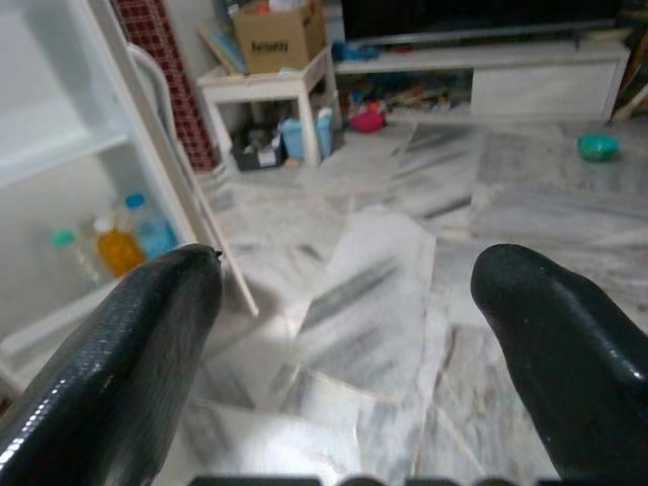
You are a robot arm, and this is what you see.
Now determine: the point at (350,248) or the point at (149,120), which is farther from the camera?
The point at (350,248).
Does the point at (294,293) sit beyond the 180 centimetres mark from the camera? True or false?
False.
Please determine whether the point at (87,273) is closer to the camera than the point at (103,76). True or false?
False.
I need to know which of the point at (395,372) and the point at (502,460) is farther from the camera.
The point at (395,372).
